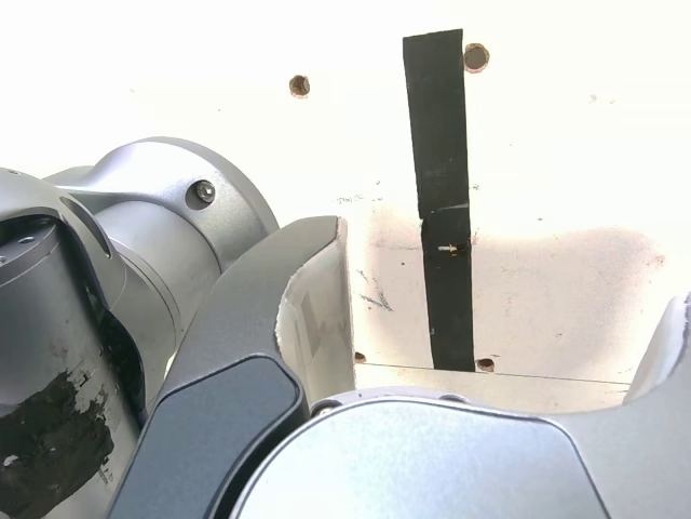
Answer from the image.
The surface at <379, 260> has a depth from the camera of 0.189 metres.
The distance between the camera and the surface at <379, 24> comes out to 0.143 metres.
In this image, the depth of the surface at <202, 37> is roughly 0.162 metres.
